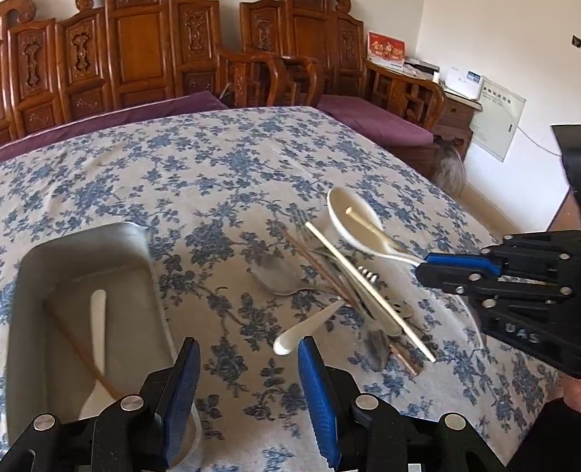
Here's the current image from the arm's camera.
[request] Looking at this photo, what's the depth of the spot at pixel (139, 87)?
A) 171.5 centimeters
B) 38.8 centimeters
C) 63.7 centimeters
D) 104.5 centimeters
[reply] D)
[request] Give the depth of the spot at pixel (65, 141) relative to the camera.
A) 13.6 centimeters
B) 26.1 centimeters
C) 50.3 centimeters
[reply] C)
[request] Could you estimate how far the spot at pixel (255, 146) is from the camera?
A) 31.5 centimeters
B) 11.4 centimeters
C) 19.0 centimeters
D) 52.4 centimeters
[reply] D)
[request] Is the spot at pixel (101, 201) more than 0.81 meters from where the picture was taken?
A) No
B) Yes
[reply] A)
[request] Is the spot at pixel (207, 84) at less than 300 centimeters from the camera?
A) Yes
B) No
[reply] A)
